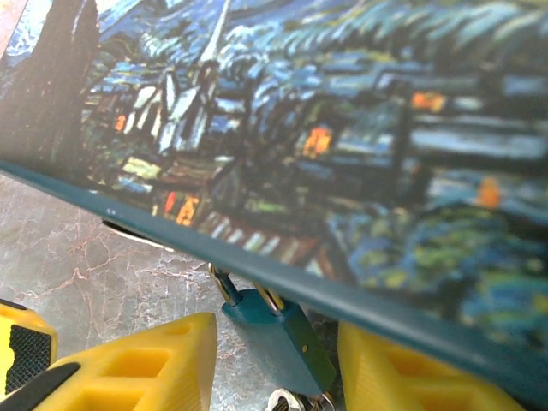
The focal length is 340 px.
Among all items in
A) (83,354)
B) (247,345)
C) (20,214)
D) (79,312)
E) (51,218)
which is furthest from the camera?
(20,214)

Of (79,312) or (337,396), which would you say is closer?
(337,396)

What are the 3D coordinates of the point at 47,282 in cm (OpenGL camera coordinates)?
(-13.6, -4.7, -19.5)

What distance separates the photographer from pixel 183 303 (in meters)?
0.14

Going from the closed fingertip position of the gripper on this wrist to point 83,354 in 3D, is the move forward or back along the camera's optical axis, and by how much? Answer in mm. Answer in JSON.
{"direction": "back", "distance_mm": 25}

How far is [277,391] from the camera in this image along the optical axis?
10.4 cm

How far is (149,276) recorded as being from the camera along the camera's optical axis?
0.495 ft

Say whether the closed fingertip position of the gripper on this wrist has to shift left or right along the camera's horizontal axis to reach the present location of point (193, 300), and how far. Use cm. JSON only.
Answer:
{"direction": "left", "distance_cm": 3.4}

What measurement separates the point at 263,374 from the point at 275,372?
0.02 m

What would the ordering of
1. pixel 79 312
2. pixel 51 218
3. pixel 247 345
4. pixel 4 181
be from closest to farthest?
1. pixel 247 345
2. pixel 79 312
3. pixel 51 218
4. pixel 4 181

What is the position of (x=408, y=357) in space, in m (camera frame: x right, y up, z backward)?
(0.029, -0.034, -0.073)

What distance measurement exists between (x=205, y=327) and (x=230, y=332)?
1.66 inches

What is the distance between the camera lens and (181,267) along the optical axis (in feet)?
0.47

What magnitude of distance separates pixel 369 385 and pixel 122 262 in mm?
136

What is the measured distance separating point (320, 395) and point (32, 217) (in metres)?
0.23

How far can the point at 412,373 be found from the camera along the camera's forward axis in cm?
7.2

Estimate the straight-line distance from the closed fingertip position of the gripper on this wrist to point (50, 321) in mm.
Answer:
157

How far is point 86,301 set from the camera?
17.0 centimetres

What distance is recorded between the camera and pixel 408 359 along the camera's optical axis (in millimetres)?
73

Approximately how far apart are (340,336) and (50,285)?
0.593 ft

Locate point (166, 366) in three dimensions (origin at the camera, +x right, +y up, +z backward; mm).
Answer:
(-21, -32, -64)

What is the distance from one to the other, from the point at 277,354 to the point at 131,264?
0.10 meters

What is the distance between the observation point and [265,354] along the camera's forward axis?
3.56 inches

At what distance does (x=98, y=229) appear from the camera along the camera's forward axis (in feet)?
0.60

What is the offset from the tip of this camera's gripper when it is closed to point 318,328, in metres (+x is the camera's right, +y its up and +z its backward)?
(0.012, -0.004, -0.010)

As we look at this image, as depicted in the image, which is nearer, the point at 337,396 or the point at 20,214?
the point at 337,396

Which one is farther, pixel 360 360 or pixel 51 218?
pixel 51 218
